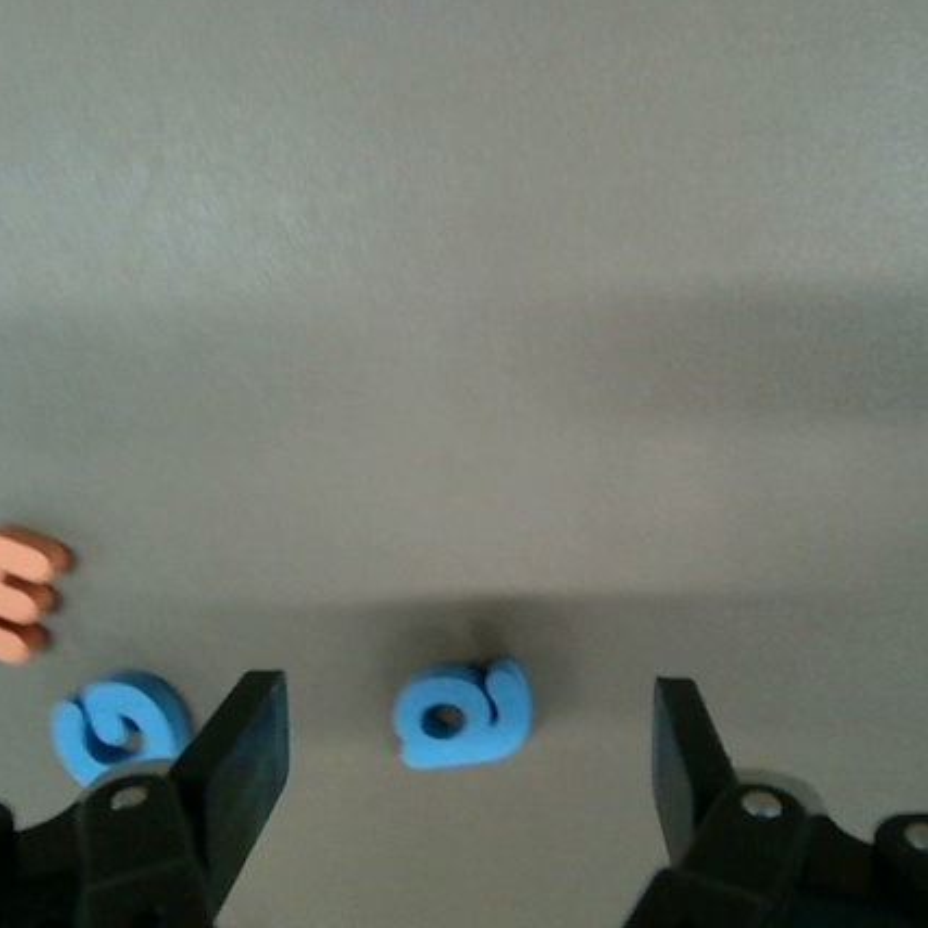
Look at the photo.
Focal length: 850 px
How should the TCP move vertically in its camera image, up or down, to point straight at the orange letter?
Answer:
up
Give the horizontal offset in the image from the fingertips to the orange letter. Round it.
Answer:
left by 0.12 m
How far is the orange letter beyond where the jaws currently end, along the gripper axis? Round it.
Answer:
about 0.04 m
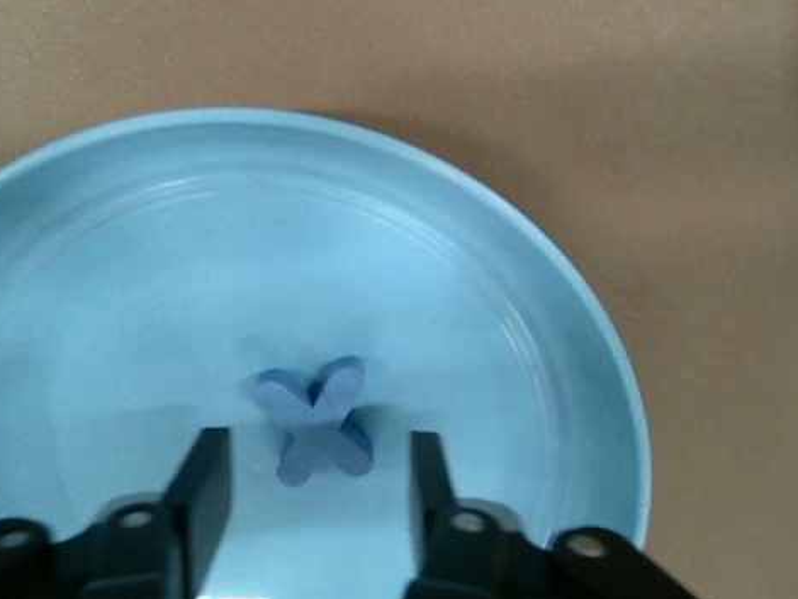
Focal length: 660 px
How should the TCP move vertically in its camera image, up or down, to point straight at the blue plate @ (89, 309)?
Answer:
up
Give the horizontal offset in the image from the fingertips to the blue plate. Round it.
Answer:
left by 0.06 m
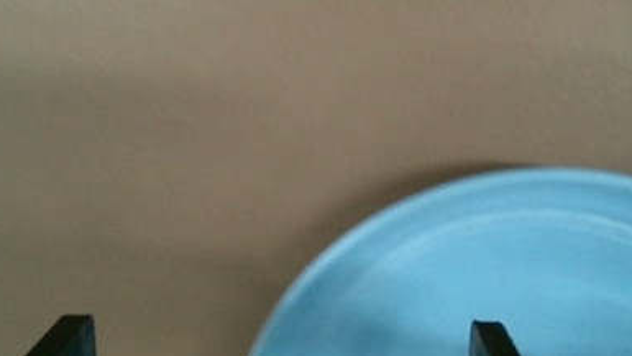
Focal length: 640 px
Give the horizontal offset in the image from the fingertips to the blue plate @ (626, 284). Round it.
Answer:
right by 0.11 m
